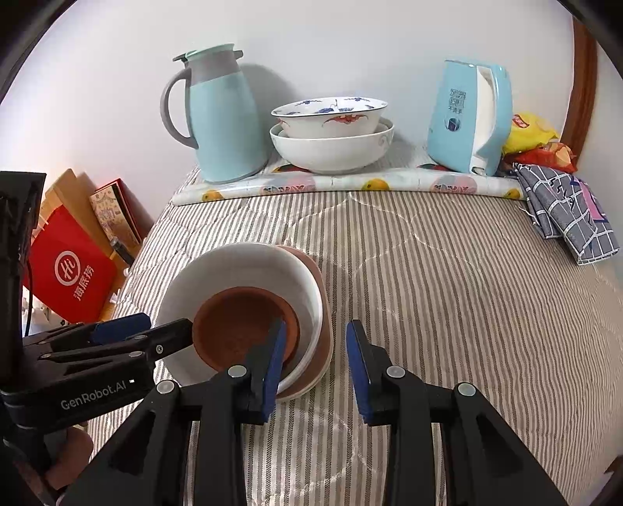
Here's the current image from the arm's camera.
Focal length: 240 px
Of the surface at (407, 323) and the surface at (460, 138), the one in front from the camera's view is the surface at (407, 323).
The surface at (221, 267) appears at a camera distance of 0.18 m.
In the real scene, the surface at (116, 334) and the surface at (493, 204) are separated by 0.48 m, point to point.
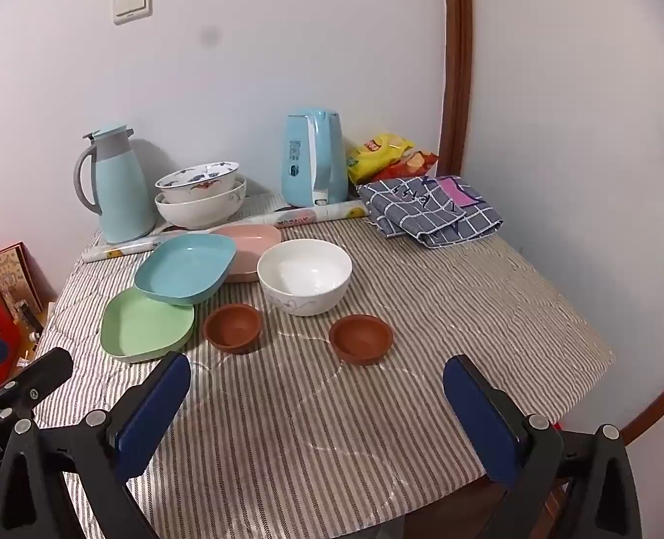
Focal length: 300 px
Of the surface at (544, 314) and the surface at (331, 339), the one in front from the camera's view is the surface at (331, 339).
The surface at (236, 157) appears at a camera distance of 0.64 m.
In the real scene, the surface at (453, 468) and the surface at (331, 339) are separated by 0.19 m, point to point.
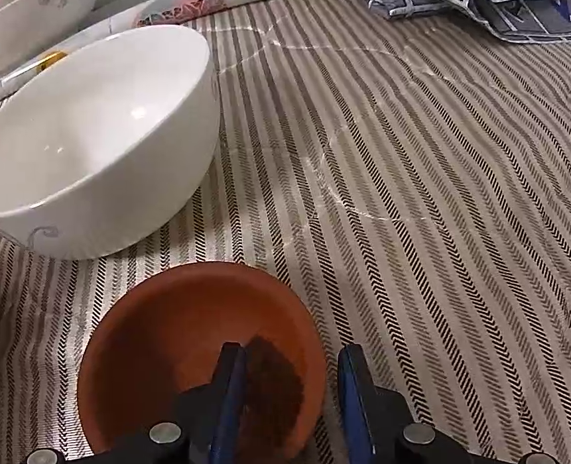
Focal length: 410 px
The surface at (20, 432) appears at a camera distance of 0.12 m.
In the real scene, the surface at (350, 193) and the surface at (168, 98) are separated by 0.09 m, point to point.
